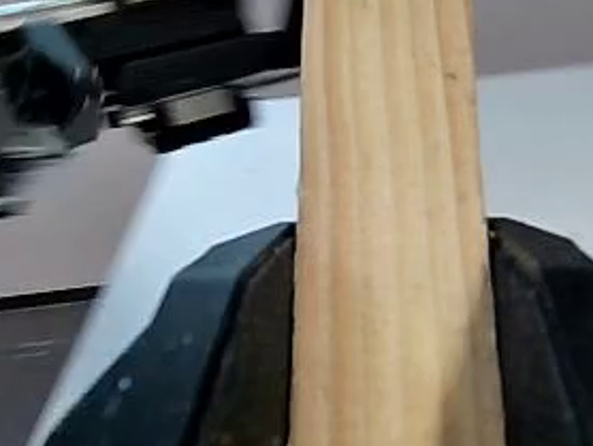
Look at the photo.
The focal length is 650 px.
how far is it the spot at (344, 342) to the held leg at pixel (382, 141)
No need to be exact.
=> 0.03 meters.
Please tell me the depth of the held leg at pixel (382, 141) as seen from the camera. No need to be exact.
=> 0.10 meters.
What's the spatial distance between the spot at (457, 387) and the spot at (327, 193)? No need to be exact.
=> 0.04 meters.
How far from the camera would you say the spot at (406, 201) is? No need to be exact.
=> 0.10 meters.
Need depth of the spot at (344, 342) from the camera. No need to be exact.
=> 0.09 meters.
What is the distance between the camera and the spot at (357, 404)? No need to be exact.
=> 0.09 meters.
Which is more close to camera, the spot at (207, 289) or the spot at (327, 193)?
=> The spot at (207, 289).
When you look at this picture and think about how far things are from the camera, which would you say is nearer, the spot at (457, 387) or the spot at (195, 395)?
=> The spot at (195, 395).
